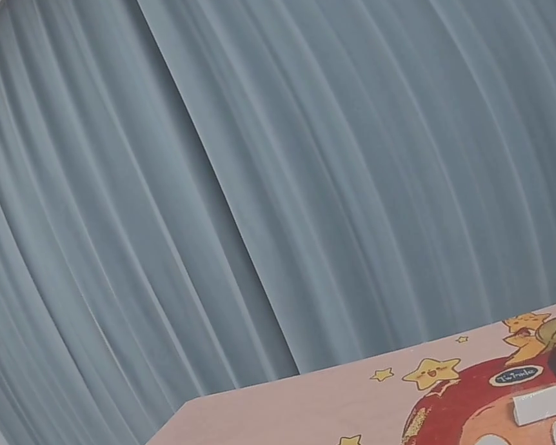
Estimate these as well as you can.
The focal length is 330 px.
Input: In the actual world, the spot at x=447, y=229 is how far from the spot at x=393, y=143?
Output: 28.6 centimetres
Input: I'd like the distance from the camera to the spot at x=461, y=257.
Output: 91.7 centimetres
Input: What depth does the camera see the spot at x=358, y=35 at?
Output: 96.4 centimetres
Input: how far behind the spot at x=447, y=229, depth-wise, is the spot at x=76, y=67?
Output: 36.4 centimetres
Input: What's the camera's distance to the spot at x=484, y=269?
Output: 89.6 centimetres
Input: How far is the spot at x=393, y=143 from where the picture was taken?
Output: 97.0 centimetres
